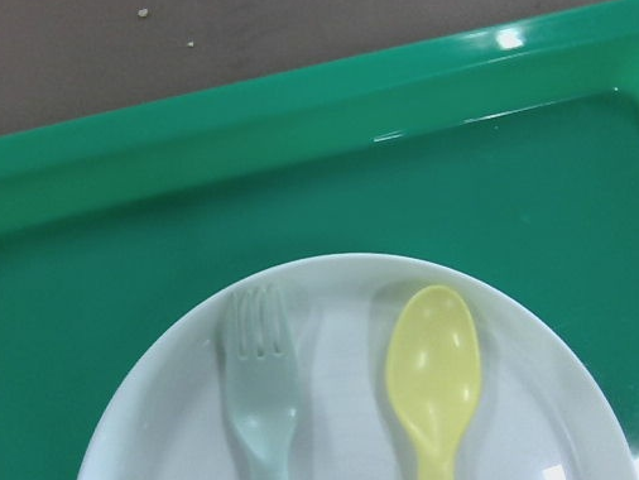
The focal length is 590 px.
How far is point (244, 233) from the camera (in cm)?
22.1
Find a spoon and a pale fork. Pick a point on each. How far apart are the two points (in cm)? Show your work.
Spoon: pixel (436, 380), depth ≈ 20.1 cm
Pale fork: pixel (265, 394), depth ≈ 20.1 cm
Offset across the image ≈ 5.9 cm
Depth offset = 20.1 − 20.1 = 0.0 cm
Total distance = √(offset across the image² + depth offset²) = √(5.9² + 0.0²) = 5.9 cm
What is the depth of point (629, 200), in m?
0.229
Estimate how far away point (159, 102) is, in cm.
19.6
